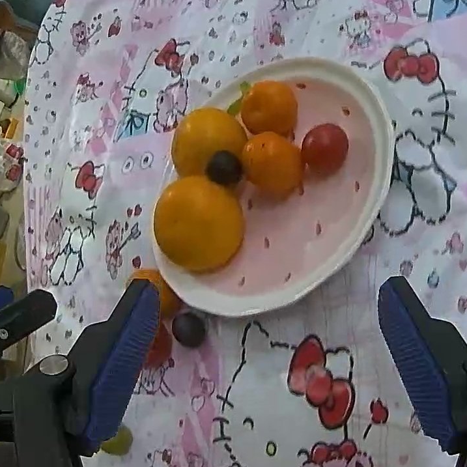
The real width of the red tomato at (x=325, y=144) is roughly 0.030 m.
Seen from the camera, the red tomato at (x=325, y=144) lies at a depth of 0.258 m.
In camera coordinates, the plate has a depth of 0.262 m.
The plate at (x=304, y=238) and the small orange at (x=268, y=105) sit about 0.099 m from each other.
